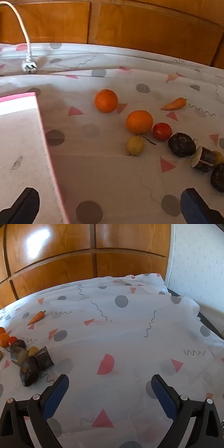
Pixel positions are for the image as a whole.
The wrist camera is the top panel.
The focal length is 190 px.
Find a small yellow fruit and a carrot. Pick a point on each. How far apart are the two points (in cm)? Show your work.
Small yellow fruit: pixel (135, 145), depth: about 26.1 cm
Carrot: pixel (174, 104), depth: about 35.8 cm
Difference in the image plane: about 11.9 cm
Depth difference = 35.8 - 26.1 = 9.7 cm
Distance = sqrt(difference in the image plane^2 + depth difference^2) = sqrt(11.9^2 + 9.7^2) = 15.4 cm
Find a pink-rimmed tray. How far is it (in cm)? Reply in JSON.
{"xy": [3, 152], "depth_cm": 23.0}
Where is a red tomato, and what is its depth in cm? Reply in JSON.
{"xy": [162, 131], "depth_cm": 28.9}
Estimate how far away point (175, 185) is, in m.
0.242
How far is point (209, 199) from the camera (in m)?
0.232
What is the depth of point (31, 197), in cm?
9.6
